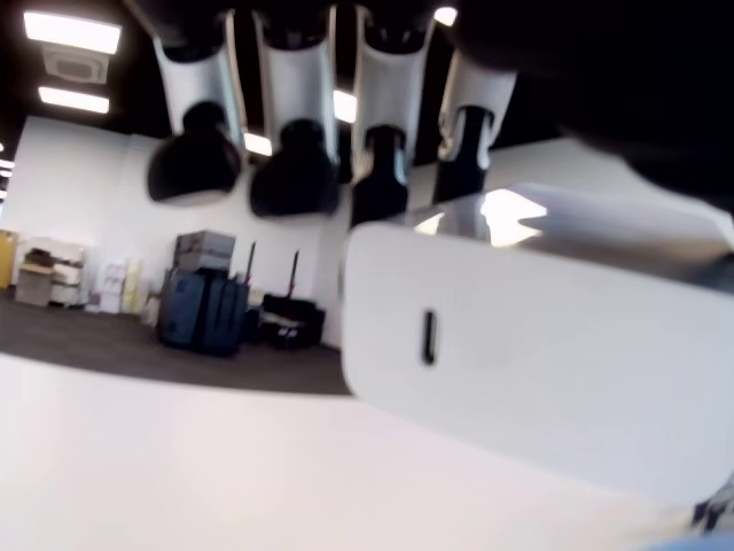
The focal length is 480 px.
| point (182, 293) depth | 452 centimetres |
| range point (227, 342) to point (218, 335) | 13 centimetres |
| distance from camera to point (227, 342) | 472 centimetres |
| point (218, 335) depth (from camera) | 465 centimetres |
